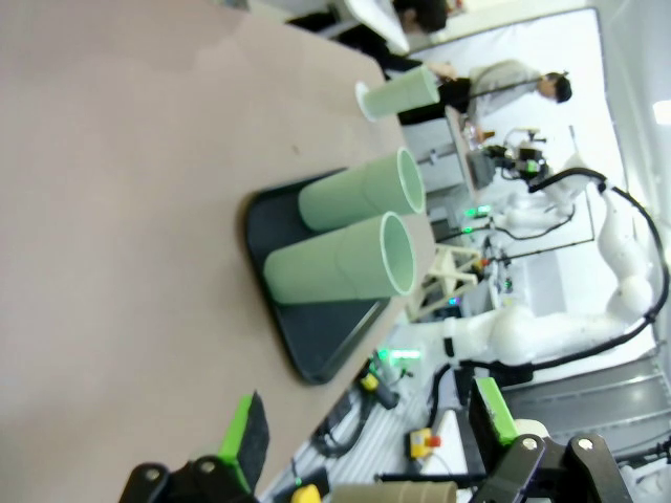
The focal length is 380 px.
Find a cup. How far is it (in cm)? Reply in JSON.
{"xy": [362, 261], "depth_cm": 36.7}
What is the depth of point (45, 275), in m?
0.228
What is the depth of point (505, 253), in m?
2.812
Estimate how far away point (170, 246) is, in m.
0.339
